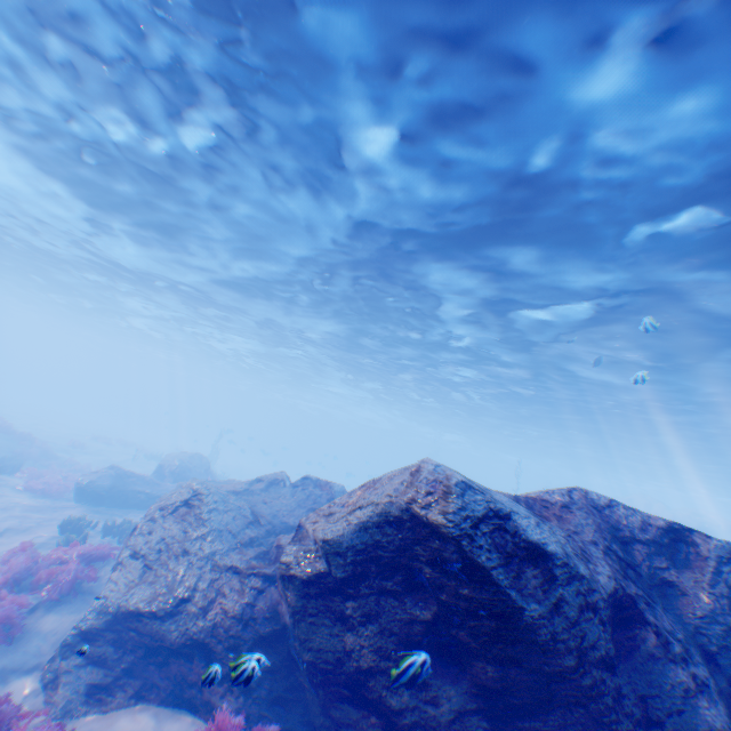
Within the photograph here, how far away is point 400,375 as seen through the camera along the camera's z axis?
101 feet

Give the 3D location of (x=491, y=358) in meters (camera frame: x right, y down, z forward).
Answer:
(7.33, -0.43, 21.23)

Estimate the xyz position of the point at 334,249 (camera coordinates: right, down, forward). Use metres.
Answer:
(-1.26, -4.65, 14.67)

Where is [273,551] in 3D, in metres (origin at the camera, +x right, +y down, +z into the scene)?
(-1.93, 3.89, 7.66)

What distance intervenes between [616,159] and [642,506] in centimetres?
4137

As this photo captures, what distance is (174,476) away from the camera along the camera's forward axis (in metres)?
21.2

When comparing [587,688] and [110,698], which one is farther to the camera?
[110,698]

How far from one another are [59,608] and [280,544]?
5.50m

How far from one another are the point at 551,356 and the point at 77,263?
103 feet

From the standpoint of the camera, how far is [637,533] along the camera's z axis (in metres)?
5.32

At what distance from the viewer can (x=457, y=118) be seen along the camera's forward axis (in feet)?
26.5

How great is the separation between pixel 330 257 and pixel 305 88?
7.20 meters

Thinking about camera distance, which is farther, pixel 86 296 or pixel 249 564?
pixel 86 296

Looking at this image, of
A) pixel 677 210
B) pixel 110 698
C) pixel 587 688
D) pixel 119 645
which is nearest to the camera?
pixel 587 688

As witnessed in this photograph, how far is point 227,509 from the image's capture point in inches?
336

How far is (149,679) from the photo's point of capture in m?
6.50

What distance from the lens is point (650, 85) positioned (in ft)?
21.4

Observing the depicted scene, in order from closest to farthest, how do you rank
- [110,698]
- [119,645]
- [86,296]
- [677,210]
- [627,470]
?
[110,698] < [119,645] < [677,210] < [86,296] < [627,470]

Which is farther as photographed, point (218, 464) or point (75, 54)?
point (218, 464)

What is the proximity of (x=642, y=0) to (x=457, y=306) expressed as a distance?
1126 cm

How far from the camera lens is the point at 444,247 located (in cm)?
1256

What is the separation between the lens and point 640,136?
291 inches

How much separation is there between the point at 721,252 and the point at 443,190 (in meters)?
7.43
